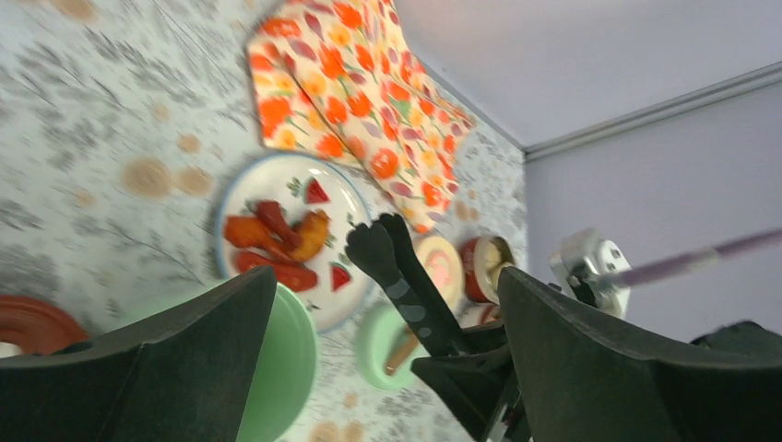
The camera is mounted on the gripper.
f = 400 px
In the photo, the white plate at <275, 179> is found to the left of the gripper.
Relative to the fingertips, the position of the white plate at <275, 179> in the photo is higher.
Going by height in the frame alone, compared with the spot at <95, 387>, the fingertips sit higher.
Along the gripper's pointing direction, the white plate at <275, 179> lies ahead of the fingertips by 242 mm.
